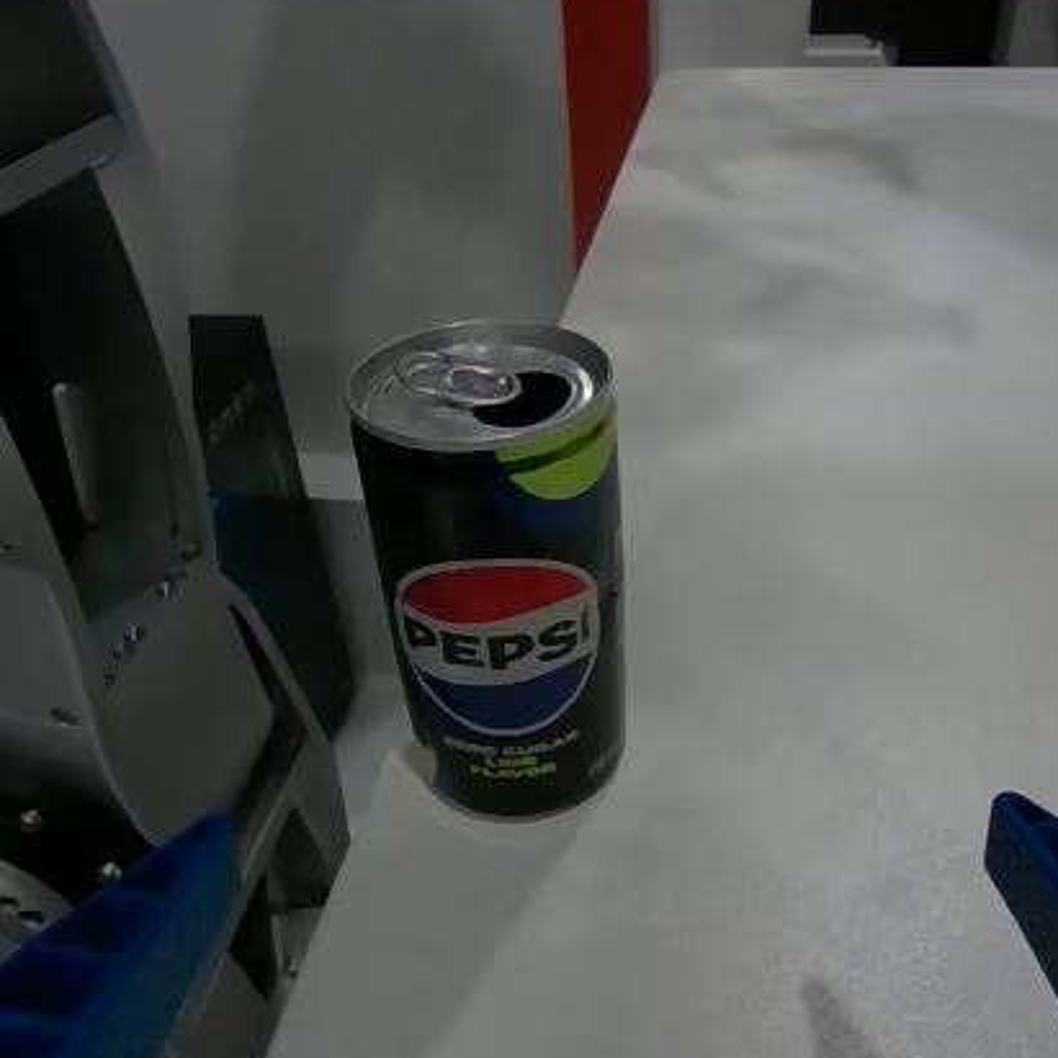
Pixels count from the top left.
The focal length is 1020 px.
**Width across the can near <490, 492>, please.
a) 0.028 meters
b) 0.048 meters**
b

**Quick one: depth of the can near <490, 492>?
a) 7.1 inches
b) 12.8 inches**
a

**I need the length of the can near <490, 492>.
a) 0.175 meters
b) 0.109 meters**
b

